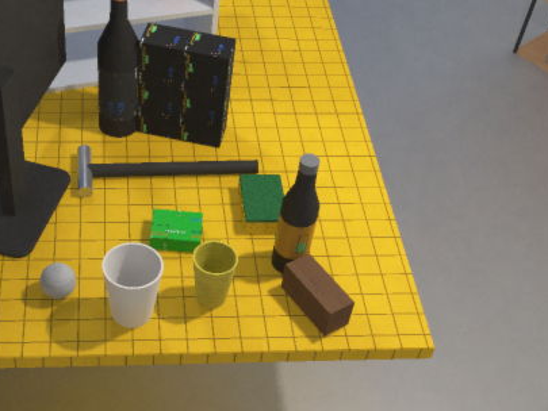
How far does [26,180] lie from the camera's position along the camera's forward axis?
153.7 centimetres

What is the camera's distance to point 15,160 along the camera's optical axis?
4.798ft

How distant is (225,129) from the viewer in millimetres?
1757

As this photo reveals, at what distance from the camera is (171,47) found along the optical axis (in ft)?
5.19

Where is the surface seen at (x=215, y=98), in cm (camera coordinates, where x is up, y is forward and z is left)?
(19.3, 164.2, 10.4)

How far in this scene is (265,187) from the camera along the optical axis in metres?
1.61

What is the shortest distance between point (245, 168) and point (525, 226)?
3.935 feet

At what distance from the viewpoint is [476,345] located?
2.28m

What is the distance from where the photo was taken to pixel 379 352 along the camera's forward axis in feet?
4.74

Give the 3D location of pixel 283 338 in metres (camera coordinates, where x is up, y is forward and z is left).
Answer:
(-0.207, 1.429, -0.015)

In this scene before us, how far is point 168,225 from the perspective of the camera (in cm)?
152.8

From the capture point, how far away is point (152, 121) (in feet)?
5.59

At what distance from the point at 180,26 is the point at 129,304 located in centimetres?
81.9

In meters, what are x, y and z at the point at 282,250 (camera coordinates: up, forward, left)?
(-0.073, 1.490, -0.013)

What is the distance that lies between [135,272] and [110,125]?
38.8 centimetres
